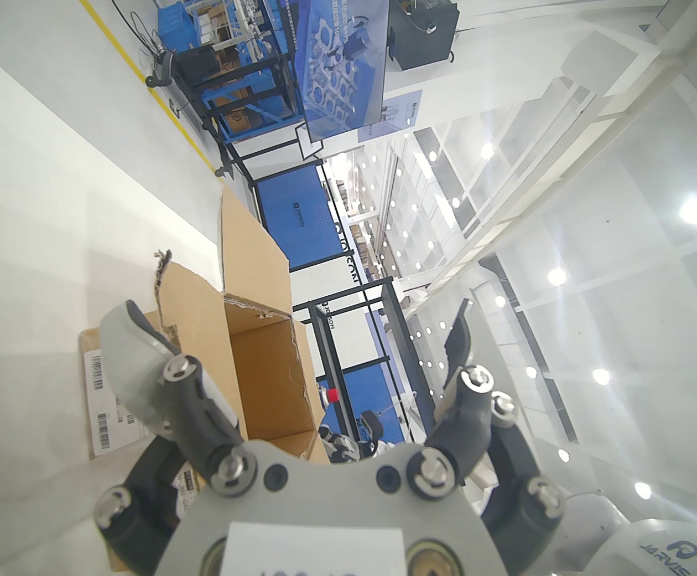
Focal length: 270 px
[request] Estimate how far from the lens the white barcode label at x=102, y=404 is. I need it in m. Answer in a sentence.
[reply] That's 0.20 meters.
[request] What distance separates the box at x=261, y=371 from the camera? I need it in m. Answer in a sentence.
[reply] The depth is 0.47 meters.
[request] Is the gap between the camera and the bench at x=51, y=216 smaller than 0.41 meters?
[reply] Yep
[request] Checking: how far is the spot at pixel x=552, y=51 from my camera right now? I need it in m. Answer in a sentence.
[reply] Its depth is about 3.13 meters.
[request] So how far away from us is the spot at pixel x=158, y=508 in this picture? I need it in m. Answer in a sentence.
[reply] It's roughly 0.06 meters from the lens.
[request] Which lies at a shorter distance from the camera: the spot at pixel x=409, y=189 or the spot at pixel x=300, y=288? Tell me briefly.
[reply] The spot at pixel x=300, y=288, I think.
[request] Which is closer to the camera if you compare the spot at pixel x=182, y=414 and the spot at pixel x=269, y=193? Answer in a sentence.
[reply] I'd say the spot at pixel x=182, y=414.
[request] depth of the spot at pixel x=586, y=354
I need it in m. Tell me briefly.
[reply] Estimated at 4.05 meters.
